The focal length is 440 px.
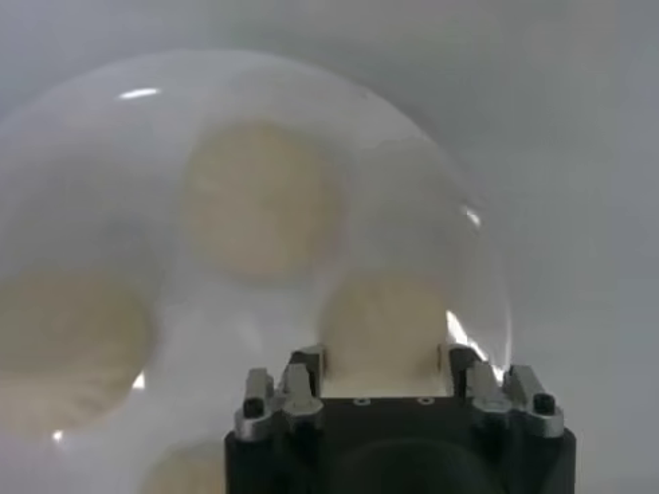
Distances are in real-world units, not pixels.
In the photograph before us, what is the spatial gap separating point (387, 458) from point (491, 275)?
17.6cm

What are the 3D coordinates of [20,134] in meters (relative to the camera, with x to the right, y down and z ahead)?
(-0.151, -0.055, 0.229)

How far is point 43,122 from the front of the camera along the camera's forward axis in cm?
22.8

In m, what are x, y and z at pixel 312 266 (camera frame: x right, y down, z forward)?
(-0.010, 0.012, 0.261)

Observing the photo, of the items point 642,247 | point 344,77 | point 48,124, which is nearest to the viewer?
point 48,124

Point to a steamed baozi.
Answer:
(384, 322)

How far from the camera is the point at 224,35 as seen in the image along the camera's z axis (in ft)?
0.831

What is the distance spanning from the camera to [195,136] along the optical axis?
0.244 metres

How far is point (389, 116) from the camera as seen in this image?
0.260 m

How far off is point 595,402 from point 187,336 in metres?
0.278

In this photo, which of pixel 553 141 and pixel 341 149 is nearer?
pixel 341 149

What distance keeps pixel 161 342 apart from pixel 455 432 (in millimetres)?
170

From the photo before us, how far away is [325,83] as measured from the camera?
25.4 cm

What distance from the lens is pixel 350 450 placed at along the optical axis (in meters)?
0.141

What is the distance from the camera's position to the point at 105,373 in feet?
0.791

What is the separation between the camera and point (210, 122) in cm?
24.4

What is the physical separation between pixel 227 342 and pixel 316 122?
134 millimetres
